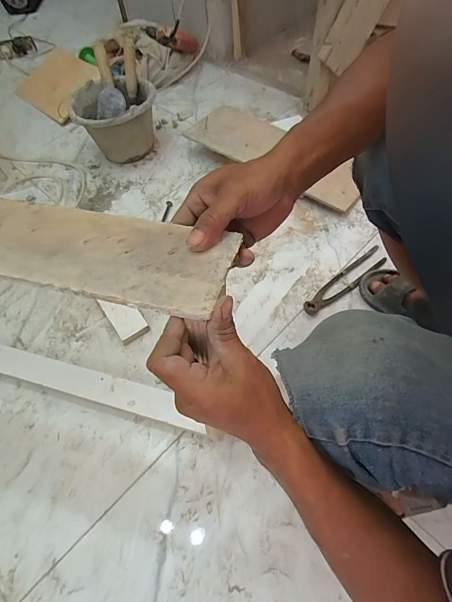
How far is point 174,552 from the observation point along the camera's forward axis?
1.649ft

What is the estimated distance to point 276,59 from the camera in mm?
1245

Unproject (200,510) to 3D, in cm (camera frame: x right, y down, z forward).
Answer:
(-4.0, 33.4, 52.7)

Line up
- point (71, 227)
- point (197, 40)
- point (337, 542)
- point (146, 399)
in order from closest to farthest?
point (337, 542)
point (71, 227)
point (146, 399)
point (197, 40)

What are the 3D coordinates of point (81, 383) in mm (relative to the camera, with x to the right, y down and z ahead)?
(-268, 154, 622)

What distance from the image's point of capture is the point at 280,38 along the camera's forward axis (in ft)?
4.526

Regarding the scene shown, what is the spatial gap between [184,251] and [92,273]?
79 millimetres

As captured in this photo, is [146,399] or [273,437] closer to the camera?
[273,437]

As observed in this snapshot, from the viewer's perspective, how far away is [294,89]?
1112 millimetres

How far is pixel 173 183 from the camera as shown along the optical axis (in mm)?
930

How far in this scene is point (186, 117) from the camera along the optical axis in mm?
1090

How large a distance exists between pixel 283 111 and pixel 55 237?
0.995 metres

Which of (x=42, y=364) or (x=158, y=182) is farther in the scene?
(x=158, y=182)

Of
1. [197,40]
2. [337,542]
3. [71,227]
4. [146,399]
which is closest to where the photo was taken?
[337,542]

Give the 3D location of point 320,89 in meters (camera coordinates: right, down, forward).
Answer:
(0.276, -0.617, 0.981)

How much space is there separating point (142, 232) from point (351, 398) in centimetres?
21.9

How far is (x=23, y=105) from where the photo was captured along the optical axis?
1151mm

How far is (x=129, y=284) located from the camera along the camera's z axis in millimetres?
272

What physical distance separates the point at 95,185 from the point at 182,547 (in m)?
0.886

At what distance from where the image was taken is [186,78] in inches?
46.69

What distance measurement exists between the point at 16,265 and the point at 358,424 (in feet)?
0.993

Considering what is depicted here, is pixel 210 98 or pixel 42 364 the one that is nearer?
pixel 42 364

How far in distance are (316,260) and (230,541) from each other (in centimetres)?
56.2
